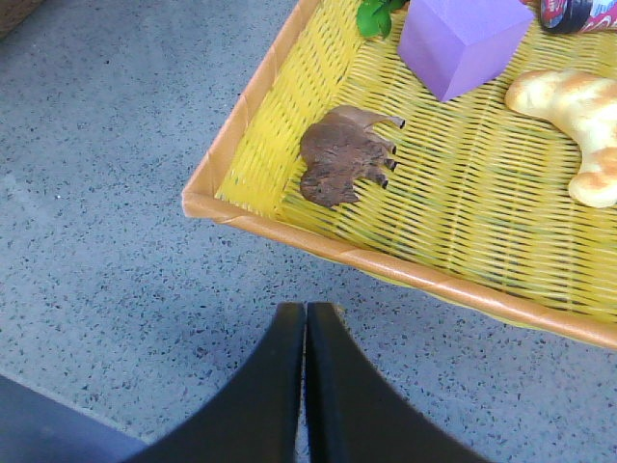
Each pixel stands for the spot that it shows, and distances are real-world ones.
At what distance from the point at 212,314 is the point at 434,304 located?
0.132 metres

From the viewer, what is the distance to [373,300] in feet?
0.937

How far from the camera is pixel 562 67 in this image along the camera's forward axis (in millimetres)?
380

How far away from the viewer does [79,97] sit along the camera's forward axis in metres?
0.356

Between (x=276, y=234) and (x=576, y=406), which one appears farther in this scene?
(x=576, y=406)

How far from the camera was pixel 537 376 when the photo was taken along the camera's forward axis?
0.877 feet

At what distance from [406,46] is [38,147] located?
27.7 centimetres

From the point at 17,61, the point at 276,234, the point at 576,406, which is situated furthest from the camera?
the point at 17,61

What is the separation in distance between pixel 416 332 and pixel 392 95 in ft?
0.594

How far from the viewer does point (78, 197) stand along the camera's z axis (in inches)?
12.44

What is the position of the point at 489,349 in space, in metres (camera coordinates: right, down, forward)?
(0.105, 0.074, 0.273)

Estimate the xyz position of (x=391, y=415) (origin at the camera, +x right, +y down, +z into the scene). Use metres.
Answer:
(0.012, 0.028, 0.069)

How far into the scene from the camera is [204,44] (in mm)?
390

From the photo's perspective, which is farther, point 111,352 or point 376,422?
point 111,352

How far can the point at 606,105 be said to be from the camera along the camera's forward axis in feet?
1.035

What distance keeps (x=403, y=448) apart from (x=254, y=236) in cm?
24.9

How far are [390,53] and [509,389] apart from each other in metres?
0.260

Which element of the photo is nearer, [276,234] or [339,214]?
[276,234]

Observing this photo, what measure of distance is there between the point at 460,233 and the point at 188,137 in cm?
19.9

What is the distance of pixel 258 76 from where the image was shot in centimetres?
27.3

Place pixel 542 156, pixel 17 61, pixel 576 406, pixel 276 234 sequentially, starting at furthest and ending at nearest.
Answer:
pixel 17 61 → pixel 542 156 → pixel 576 406 → pixel 276 234

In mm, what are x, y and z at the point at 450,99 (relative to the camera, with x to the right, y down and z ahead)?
(110, -91, 361)

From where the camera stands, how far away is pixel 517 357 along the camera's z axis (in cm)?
27.1
